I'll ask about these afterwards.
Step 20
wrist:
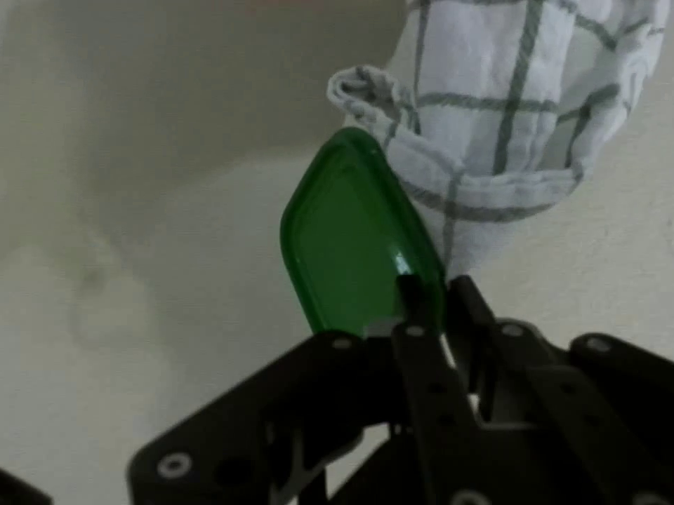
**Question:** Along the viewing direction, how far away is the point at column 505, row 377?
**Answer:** I'd estimate 11.1 centimetres.

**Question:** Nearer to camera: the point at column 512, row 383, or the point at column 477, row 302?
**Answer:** The point at column 512, row 383 is in front.

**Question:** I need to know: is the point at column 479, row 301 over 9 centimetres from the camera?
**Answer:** Yes.

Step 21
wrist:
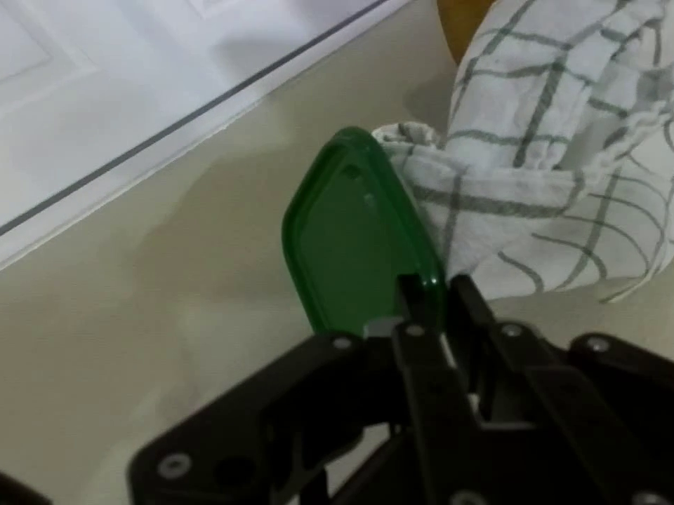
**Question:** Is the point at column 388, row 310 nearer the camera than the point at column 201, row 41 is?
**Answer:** Yes.

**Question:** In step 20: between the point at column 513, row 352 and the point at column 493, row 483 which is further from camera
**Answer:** Farther: the point at column 513, row 352

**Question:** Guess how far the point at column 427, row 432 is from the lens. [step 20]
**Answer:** That's 8.4 centimetres.

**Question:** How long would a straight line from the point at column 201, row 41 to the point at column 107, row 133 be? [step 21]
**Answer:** The distance is about 21.0 centimetres.

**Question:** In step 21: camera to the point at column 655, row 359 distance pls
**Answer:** That's 11.5 centimetres.

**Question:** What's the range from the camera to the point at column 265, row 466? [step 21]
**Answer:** About 8.5 centimetres from the camera.

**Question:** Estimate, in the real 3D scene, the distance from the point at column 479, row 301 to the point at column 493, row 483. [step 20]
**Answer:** Roughly 7.9 centimetres in a straight line.

